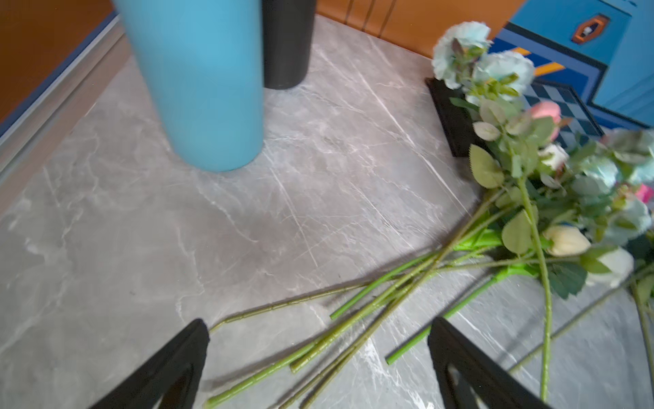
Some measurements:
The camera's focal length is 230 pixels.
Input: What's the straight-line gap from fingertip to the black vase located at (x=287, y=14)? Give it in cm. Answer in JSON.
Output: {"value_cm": 27.9}
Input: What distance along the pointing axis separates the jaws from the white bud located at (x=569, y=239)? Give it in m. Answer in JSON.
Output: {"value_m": 0.155}
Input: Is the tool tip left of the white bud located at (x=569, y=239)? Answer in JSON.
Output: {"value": true}
